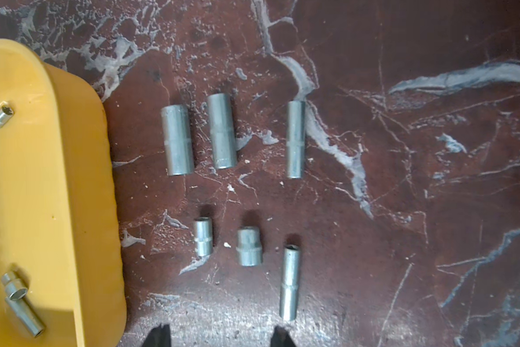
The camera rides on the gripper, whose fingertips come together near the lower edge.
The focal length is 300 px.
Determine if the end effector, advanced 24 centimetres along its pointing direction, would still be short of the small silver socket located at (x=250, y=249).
No.
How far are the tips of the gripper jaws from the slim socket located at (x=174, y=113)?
14.9 centimetres away.
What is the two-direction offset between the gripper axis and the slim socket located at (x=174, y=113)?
The sideways and vertical offset from the gripper's axis to the slim socket located at (x=174, y=113) is 3.1 centimetres left and 2.9 centimetres up.
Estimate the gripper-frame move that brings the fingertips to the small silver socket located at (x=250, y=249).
It's 2.2 centimetres right, 4.6 centimetres down and 9.7 centimetres forward.
